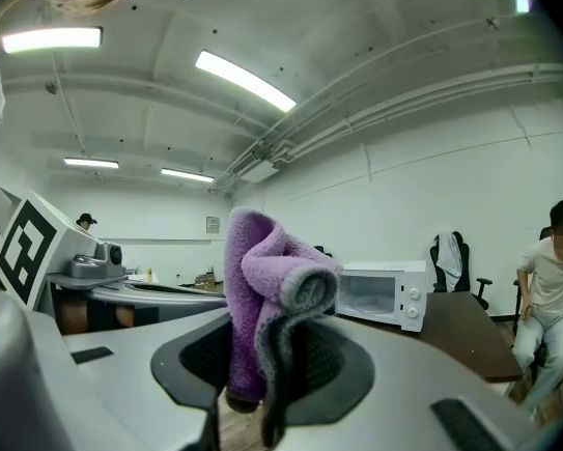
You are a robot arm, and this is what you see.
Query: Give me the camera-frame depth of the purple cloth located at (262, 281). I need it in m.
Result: About 0.07 m
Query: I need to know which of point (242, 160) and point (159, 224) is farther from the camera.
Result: Point (159, 224)
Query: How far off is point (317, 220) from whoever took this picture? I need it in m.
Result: About 2.93 m
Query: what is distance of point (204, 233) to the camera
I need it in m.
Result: About 4.66 m
